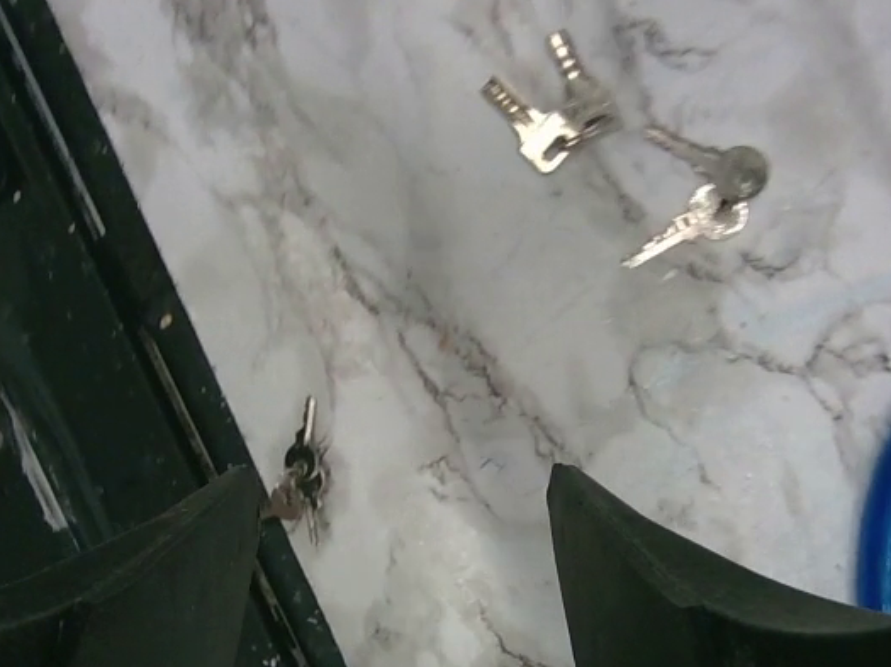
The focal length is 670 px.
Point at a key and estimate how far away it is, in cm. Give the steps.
Pixel: (545, 133)
Edges: (488, 81), (564, 157)
Span in pixels = √((564 − 488)² + (157 − 81)²) = 107 px
Real span ≈ 3.9 cm
Depth = focal length × real span ÷ span in pixels = 670 × 3.9 ÷ 107 = 24.4 cm
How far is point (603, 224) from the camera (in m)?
0.24
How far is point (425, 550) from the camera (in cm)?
26.0
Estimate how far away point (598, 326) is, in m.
0.24
